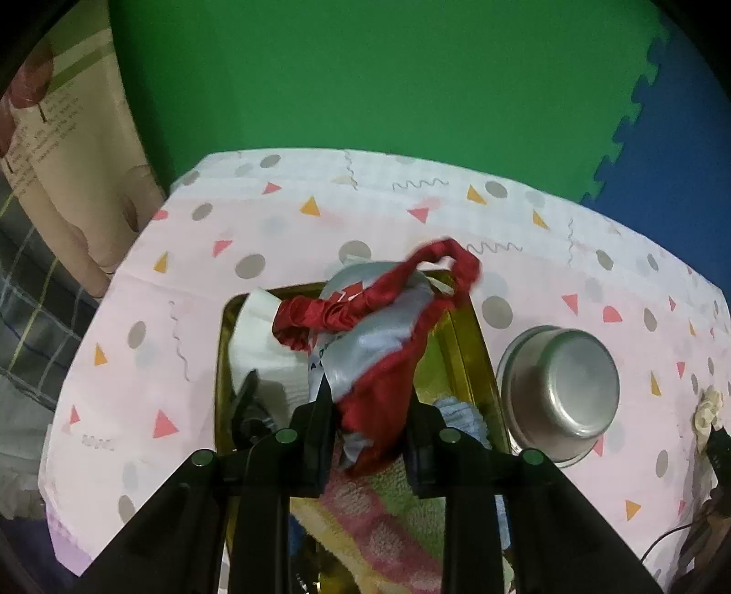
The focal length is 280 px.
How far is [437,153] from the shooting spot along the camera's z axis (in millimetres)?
326

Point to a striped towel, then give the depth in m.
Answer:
(379, 517), 0.093 m

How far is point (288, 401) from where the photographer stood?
0.573ft

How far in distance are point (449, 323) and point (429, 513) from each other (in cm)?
14.5

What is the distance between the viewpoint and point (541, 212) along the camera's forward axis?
28.9 cm

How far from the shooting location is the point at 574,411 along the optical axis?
148 millimetres

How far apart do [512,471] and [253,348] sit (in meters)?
0.166

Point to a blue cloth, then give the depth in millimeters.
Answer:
(457, 411), 169 millimeters

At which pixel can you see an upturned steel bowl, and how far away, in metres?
[562,389], 0.156 metres

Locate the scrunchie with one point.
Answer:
[707,407]

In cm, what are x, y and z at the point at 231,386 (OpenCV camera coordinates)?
(-9.1, 5.2, 17.4)

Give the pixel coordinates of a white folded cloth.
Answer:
(261, 338)

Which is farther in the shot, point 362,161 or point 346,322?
point 362,161

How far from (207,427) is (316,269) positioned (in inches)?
6.71

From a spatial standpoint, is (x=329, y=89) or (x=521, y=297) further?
(x=329, y=89)

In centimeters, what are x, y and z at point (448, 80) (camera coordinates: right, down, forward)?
(10.0, -26.9, 23.7)

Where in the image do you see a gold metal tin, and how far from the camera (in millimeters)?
[475,347], 173 millimeters

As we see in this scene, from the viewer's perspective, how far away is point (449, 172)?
322mm

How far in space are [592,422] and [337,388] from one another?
0.622 ft

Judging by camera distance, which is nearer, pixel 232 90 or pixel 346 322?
pixel 346 322

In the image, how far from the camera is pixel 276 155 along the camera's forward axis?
358 mm

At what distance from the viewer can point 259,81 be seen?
0.905ft

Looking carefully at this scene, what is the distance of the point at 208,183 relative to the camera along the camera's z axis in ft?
1.117
